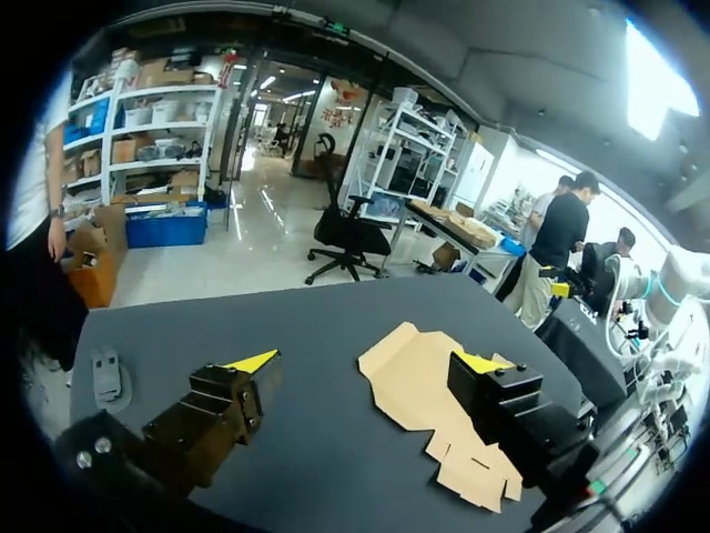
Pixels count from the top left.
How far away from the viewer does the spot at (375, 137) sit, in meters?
around 2.72 meters
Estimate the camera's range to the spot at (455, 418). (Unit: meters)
around 0.33 meters
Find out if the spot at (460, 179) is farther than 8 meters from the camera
no
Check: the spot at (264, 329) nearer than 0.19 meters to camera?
no
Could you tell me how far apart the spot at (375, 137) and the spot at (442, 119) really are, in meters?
around 1.03 meters
